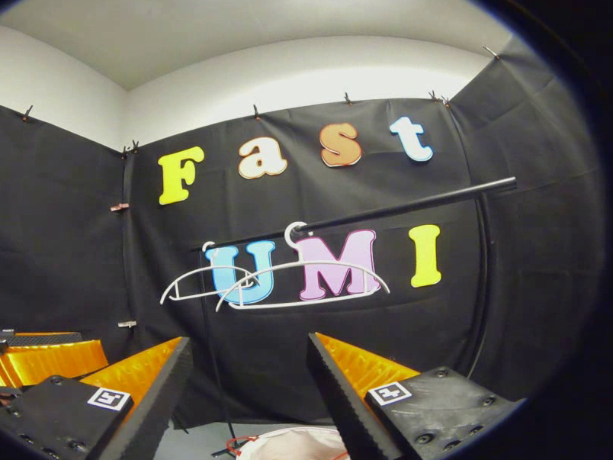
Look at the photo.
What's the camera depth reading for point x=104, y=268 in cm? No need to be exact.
It's 83 centimetres away.
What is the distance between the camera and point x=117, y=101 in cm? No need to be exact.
That's 139 centimetres.
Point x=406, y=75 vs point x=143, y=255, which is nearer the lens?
Closer: point x=143, y=255
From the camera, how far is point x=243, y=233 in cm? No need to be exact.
Maybe 107 centimetres.
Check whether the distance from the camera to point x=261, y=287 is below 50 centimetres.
no
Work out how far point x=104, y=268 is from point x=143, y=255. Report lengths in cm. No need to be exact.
Close to 23 centimetres.
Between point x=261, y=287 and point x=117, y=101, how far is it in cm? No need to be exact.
About 217 centimetres, straight-line.
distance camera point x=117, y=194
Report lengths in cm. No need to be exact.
About 101 centimetres from the camera.
